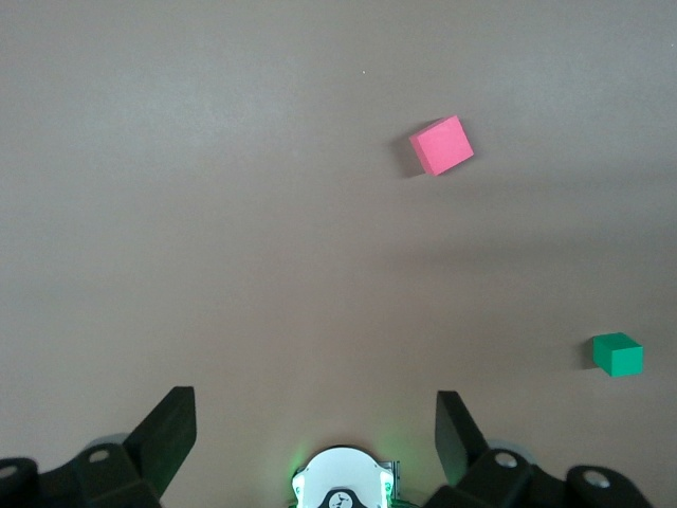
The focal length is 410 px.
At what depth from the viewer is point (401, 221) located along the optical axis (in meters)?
0.64

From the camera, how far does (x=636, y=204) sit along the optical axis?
24.87 inches

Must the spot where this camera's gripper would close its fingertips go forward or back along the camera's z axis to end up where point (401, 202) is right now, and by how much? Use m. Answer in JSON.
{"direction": "forward", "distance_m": 0.466}

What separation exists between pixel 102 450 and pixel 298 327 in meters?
0.59

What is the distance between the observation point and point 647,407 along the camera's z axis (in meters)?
0.73

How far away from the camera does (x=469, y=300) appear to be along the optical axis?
67.4 cm

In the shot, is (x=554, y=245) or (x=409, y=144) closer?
(x=409, y=144)

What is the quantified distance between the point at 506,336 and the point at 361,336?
0.807ft

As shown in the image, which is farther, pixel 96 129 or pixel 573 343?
pixel 573 343

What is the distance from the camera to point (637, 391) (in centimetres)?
72.3

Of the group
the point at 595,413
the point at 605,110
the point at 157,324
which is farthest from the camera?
the point at 595,413

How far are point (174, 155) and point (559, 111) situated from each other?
1.876ft

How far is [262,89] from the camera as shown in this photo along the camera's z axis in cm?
58.6

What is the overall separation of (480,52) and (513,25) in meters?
0.05

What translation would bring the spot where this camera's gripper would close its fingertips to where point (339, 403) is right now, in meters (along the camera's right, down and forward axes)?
(0.005, 0.196, 0.564)

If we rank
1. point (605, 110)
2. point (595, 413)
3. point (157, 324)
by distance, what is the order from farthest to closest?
point (595, 413), point (157, 324), point (605, 110)

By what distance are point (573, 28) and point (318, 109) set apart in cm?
37.1

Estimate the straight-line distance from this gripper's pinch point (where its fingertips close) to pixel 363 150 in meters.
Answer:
0.50

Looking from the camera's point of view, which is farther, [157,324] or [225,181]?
[157,324]

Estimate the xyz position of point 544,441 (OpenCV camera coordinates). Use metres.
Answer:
(0.374, 0.339, 0.752)

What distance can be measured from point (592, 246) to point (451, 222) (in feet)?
0.77

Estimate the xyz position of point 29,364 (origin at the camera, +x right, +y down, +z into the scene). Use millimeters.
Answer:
(-543, 184, 706)

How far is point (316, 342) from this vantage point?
69.5cm

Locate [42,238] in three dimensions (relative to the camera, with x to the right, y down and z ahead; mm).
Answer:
(-475, -32, 645)

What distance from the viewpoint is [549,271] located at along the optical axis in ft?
2.17

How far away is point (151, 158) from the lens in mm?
612

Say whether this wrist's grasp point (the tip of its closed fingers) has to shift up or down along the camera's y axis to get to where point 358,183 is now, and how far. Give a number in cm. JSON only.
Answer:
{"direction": "up", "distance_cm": 17.6}
